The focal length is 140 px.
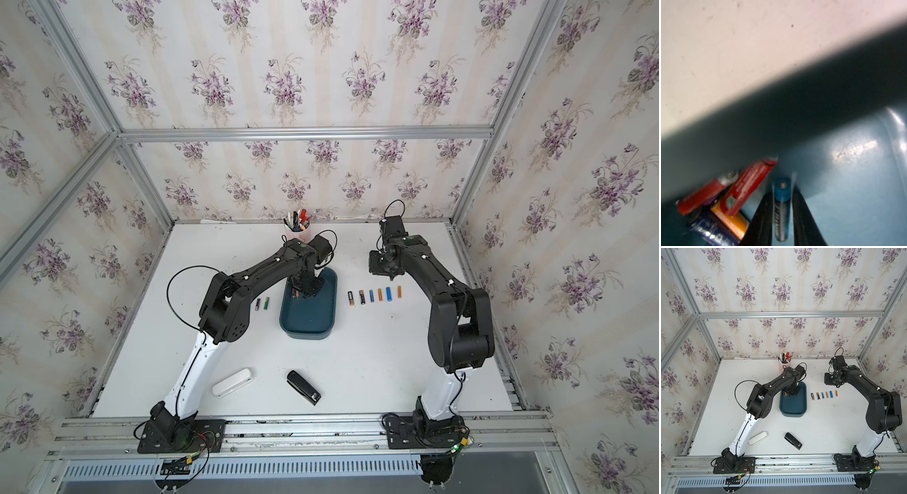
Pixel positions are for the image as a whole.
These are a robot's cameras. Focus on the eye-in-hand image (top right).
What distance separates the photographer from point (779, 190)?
0.265 feet

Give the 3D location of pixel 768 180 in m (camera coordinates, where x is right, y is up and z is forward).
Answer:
(-0.009, -0.033, 0.083)

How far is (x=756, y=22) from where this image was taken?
6.0cm

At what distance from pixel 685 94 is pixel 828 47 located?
75mm

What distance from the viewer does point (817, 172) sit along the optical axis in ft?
0.28

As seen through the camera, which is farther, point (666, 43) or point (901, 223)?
point (901, 223)

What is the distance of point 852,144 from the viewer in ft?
0.25

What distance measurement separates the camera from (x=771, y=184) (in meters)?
0.08

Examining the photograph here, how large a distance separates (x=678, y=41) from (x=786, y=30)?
0.05m

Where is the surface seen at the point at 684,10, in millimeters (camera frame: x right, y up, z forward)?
(-44, 47, 61)

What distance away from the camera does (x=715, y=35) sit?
0.205 ft

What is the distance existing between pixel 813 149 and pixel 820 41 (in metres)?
0.05

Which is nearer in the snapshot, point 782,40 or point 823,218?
point 782,40

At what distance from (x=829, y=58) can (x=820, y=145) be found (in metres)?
0.04

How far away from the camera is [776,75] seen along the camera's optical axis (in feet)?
0.22

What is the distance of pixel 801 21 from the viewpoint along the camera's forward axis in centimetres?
6.1

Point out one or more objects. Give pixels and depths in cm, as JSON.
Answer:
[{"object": "blue battery", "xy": [781, 185], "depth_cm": 8.2}]
